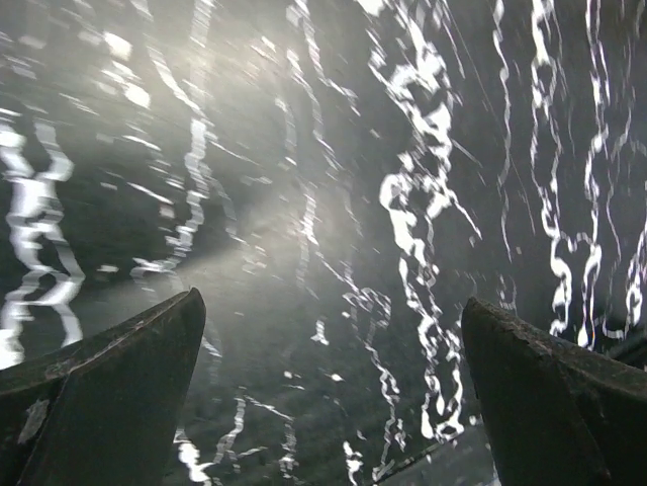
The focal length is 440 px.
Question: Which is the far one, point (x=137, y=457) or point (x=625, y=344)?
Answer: Point (x=625, y=344)

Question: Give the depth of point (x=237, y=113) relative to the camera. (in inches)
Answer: Roughly 8.7 in

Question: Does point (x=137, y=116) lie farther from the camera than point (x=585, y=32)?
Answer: No

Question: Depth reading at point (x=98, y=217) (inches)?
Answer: Roughly 8.1 in

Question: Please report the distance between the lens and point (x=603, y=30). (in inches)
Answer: Roughly 12.5 in

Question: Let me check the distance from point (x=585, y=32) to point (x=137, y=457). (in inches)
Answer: Roughly 14.7 in

